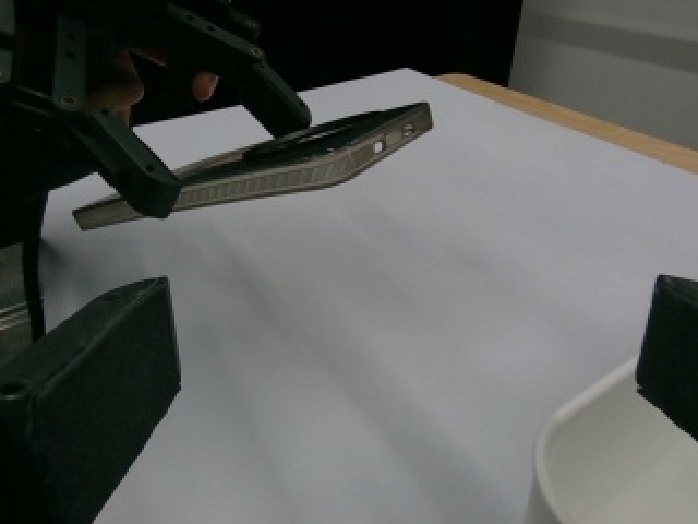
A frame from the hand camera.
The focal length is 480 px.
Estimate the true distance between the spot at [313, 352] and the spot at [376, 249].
0.102 m
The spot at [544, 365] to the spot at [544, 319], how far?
0.036 m
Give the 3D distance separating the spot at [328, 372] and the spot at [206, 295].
0.106 m
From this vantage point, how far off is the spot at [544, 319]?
0.270 m
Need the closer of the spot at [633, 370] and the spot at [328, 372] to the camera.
the spot at [633, 370]
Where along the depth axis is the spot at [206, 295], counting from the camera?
0.309 m
